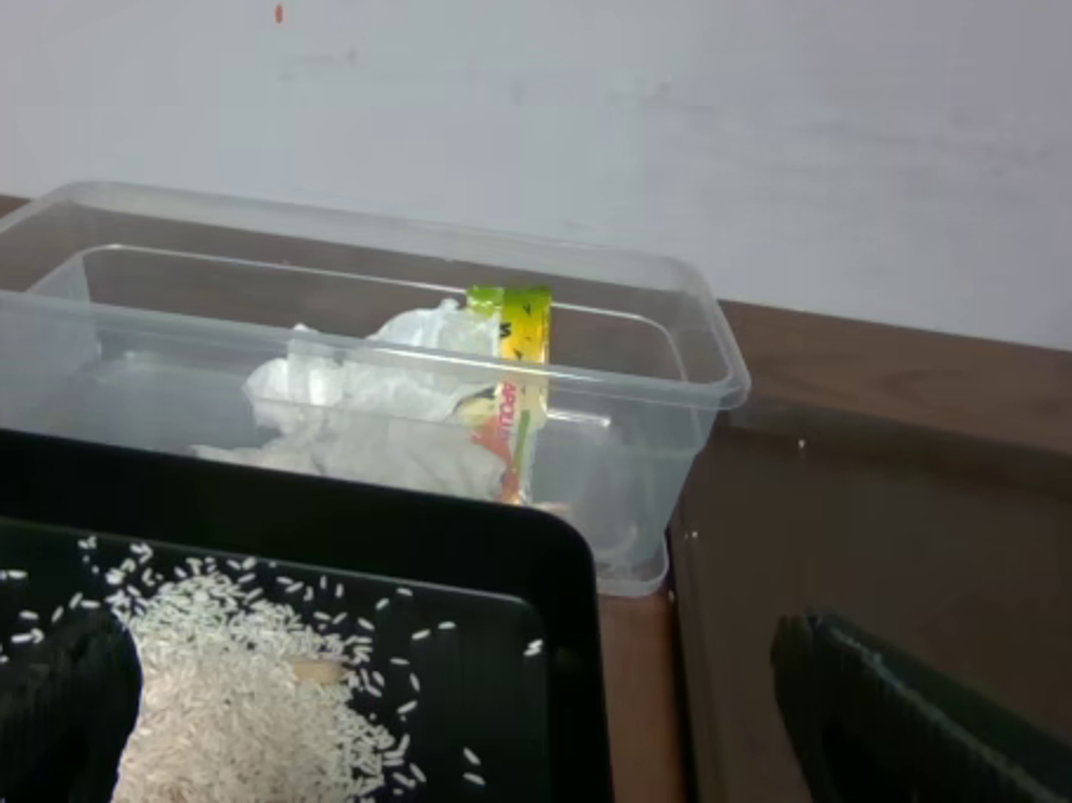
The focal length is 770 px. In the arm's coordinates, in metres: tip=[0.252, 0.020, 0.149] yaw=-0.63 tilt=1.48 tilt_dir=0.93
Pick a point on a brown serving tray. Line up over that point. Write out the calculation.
Brown serving tray: at (1002, 554)
Going straight down, the gripper lands: below the image
Gap right in the image ≈ 0.299 m
Gap up in the image ≈ 0.215 m
Image right, in the arm's axes = (cos(yaw), sin(yaw)) = (cos(-0.63), sin(-0.63)) = (0.808, -0.589)
Image up, in the arm's axes = (-sin(yaw), cos(yaw)) = (0.589, 0.808)
Move = gap right × image right + gap up × image up = 0.299 × (0.808, -0.589) + 0.215 × (0.589, 0.808) = (0.368, -0.002) m
New position = tip + move = (0.252, 0.020) + (0.368, -0.002) = (0.620, 0.018) m
Length of the move = √(0.368² + (-0.002)²) = 0.368 m
Lined up before moving (within 0.02 m)? 0.368 ≥ 0.02, so no
